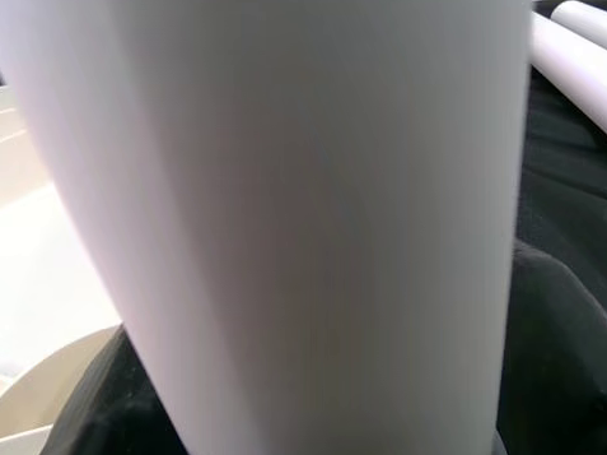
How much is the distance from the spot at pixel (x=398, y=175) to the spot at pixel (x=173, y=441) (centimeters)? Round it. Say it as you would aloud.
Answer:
Four centimetres
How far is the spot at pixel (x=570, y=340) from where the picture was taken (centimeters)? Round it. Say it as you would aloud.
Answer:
Six centimetres
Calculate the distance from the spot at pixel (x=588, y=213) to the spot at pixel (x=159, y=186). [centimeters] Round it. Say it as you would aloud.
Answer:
Thirty-one centimetres
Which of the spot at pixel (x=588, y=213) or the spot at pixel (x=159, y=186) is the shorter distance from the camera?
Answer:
The spot at pixel (x=159, y=186)
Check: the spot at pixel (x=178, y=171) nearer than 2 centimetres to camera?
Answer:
No
